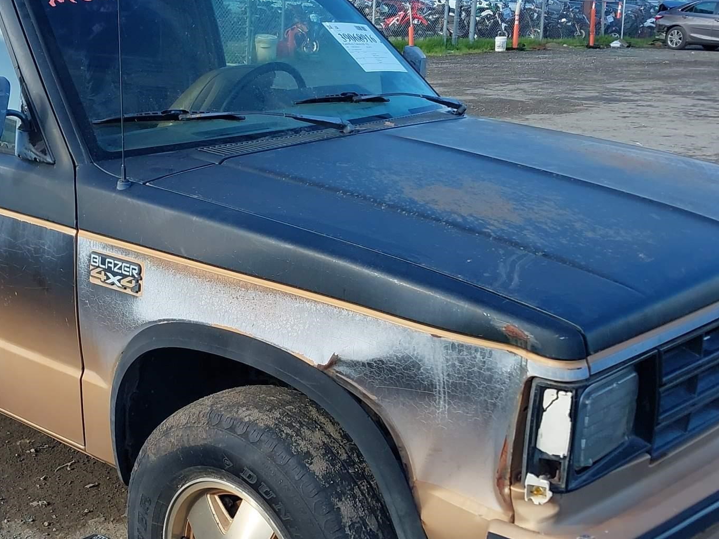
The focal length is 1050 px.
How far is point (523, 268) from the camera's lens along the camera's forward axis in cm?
235

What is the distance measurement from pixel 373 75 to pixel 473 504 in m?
2.08

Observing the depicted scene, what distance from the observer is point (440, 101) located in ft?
13.2

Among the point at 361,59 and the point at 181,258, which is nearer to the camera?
the point at 181,258

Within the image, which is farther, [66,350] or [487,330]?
[66,350]

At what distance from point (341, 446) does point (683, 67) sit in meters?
22.5

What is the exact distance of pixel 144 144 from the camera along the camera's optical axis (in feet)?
9.92

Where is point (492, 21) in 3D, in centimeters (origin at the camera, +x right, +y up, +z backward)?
(358, 673, -2874)

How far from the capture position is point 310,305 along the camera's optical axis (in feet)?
7.90

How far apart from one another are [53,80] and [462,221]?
1277 millimetres

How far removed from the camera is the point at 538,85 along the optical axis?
716 inches

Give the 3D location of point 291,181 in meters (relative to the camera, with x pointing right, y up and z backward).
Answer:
(-0.18, 0.24, -2.82)

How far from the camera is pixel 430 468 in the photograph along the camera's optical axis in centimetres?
229

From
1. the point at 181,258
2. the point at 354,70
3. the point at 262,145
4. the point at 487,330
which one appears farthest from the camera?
the point at 354,70

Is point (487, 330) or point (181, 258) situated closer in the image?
point (487, 330)

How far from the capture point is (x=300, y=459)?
2385mm

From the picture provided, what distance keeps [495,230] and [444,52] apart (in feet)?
76.3

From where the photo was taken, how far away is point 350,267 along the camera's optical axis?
2.34m

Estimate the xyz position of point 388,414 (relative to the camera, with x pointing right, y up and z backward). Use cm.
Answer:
(6, -32, -233)

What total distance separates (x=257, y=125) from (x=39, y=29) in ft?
2.39

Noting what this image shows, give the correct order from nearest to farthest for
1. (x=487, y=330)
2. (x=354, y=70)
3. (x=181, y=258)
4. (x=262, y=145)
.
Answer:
(x=487, y=330) < (x=181, y=258) < (x=262, y=145) < (x=354, y=70)

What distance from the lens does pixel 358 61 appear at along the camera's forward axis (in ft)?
12.9

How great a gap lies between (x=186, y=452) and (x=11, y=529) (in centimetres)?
132
